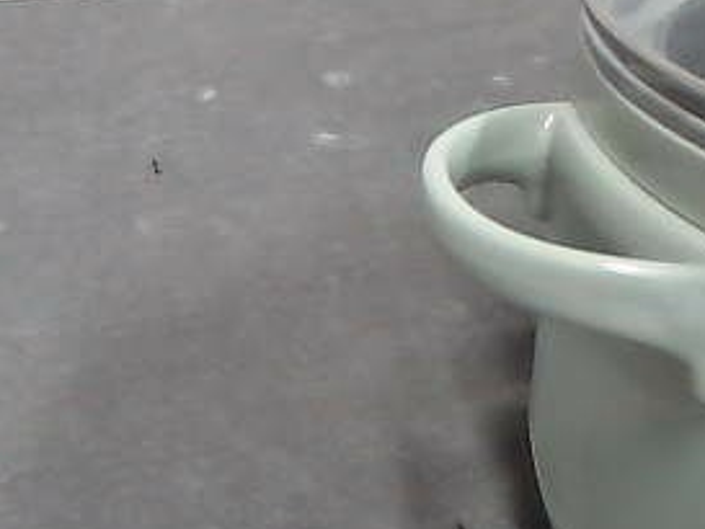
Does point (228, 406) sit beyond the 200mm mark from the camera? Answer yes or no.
yes

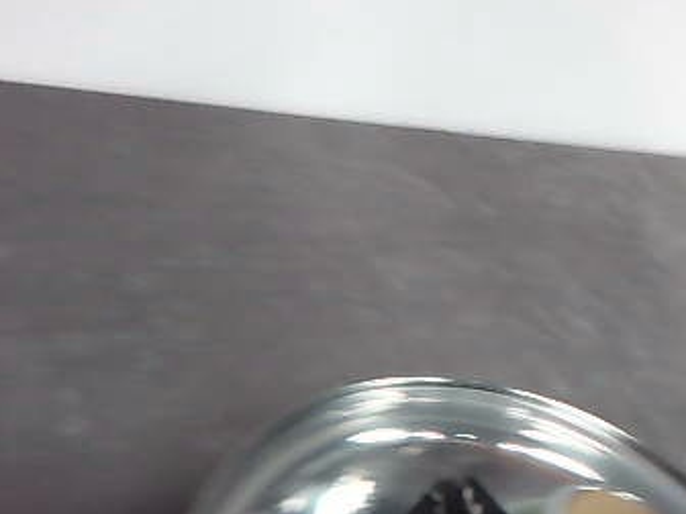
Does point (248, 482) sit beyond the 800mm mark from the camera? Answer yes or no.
no

